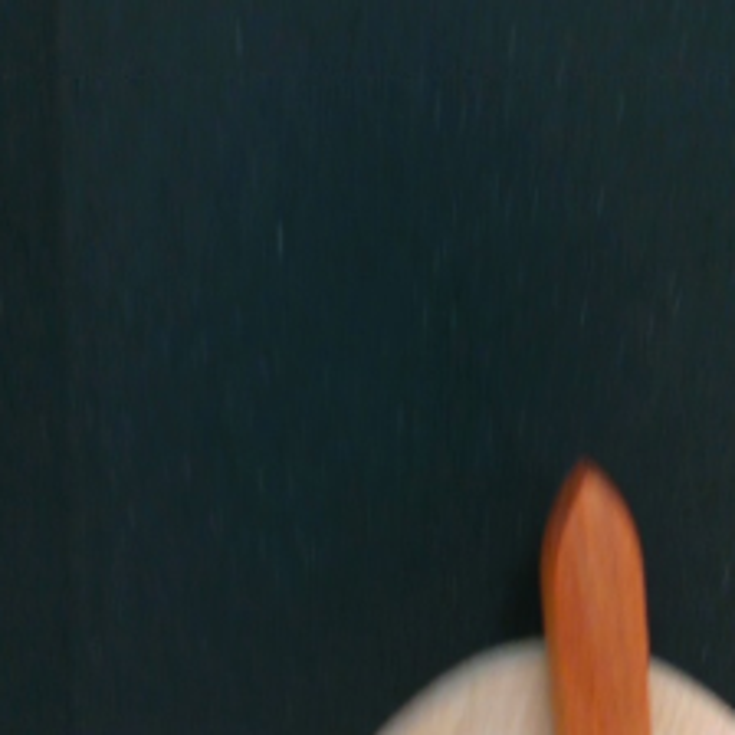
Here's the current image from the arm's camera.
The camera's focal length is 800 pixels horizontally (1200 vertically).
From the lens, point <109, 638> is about 160 millimeters away.
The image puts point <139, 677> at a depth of 161 millimeters.
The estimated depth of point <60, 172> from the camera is 156 millimeters.
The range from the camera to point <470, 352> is 163 millimeters.
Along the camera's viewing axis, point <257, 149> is 159 millimeters out.
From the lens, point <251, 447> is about 161 millimeters away.
